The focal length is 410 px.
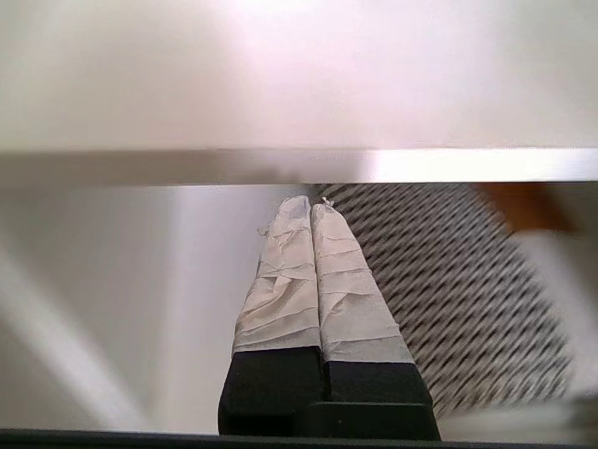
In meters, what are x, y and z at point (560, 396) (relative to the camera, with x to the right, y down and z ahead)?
(0.295, 0.196, 0.480)

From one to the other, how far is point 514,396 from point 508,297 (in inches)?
4.65

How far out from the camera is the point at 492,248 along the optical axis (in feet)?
1.895

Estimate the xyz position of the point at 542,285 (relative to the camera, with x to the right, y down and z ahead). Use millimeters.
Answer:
(307, 78, 538)

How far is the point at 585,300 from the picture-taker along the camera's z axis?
53.2 centimetres

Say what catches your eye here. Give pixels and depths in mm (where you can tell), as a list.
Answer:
- cushion [448, 293]: 538 mm
- higher shelf [429, 164]

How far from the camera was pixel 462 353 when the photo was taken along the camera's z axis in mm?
493

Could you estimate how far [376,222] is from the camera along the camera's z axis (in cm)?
61.7

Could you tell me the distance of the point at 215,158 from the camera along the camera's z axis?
0.164 m

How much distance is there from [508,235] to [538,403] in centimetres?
22.2

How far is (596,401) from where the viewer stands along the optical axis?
1.591 ft

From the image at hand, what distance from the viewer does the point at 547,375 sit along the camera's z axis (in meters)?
0.486

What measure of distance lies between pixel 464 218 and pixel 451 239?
0.147ft

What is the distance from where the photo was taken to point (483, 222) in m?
0.607
